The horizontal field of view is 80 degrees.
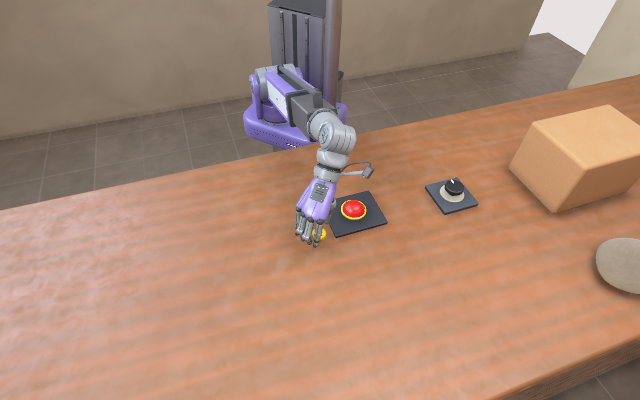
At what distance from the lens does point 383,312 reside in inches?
33.96

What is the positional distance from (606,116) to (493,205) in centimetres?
39.8

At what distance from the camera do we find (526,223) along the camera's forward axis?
3.421 feet

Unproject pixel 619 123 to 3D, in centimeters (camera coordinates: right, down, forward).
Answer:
(82.0, -20.9, 105.2)

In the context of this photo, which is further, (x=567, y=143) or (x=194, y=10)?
(x=194, y=10)

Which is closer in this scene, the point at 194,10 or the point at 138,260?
the point at 138,260

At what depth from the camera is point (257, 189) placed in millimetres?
1104

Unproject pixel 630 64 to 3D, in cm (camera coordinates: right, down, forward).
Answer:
(221.3, -96.6, 274.1)

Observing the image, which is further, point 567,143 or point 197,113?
point 197,113

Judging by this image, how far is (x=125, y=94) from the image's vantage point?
8.914 ft

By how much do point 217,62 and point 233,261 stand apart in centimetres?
222.5

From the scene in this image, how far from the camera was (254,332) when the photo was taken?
2.709 ft

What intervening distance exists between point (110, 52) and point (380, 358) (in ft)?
8.493

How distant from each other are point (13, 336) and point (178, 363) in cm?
36.1

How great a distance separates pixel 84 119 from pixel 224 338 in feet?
8.473

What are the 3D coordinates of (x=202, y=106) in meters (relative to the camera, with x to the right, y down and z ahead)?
(-0.907, -0.721, 2.968)

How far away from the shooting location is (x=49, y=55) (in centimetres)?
238.3

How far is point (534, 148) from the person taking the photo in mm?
1064

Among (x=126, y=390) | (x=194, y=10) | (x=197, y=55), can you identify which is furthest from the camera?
(x=197, y=55)

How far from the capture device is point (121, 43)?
2472 mm

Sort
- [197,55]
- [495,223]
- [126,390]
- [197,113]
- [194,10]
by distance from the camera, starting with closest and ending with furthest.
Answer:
[126,390] < [495,223] < [194,10] < [197,55] < [197,113]

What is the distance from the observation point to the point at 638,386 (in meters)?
1.674

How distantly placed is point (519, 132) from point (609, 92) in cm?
51.0
